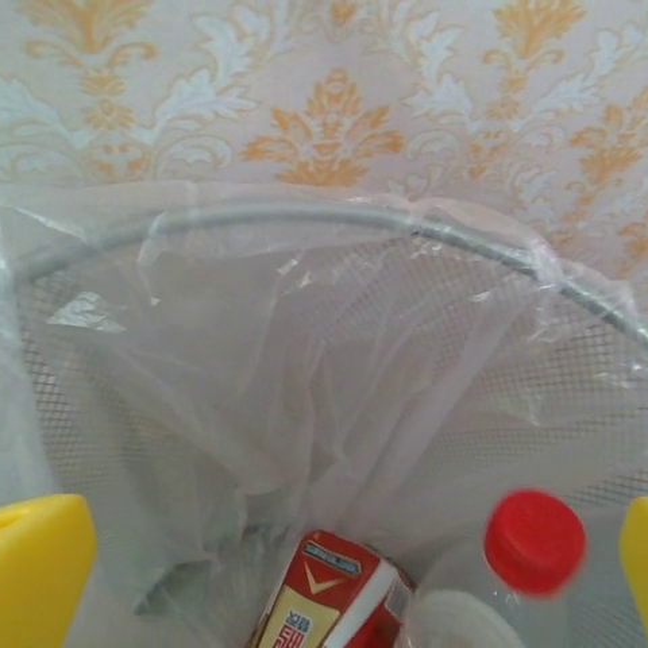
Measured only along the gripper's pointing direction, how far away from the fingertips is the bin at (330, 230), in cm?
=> About 10 cm.
